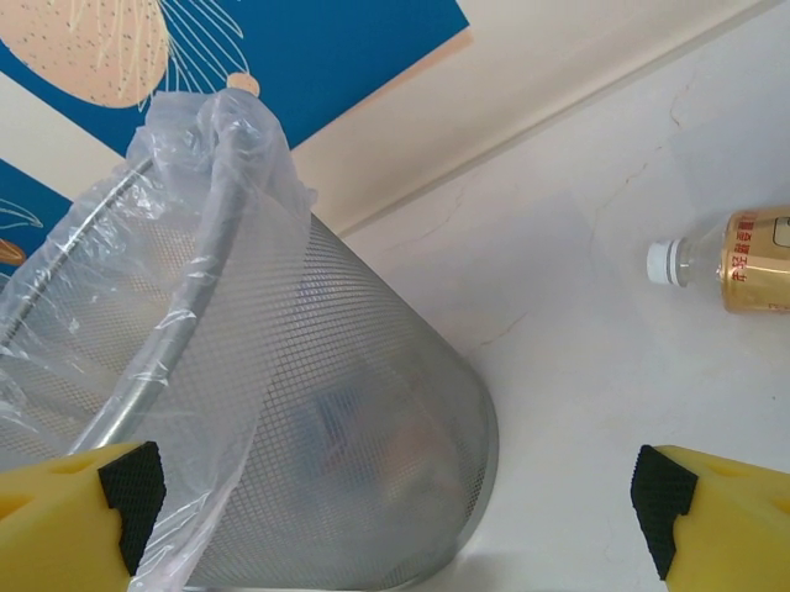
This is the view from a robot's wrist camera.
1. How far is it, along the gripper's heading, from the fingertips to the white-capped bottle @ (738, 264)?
~7.3 in
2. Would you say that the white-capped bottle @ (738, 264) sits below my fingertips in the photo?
no
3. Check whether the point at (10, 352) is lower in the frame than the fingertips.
no
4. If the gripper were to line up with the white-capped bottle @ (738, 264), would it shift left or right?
right
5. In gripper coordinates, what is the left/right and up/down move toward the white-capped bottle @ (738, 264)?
7.6 in to the right, then 1.4 in down
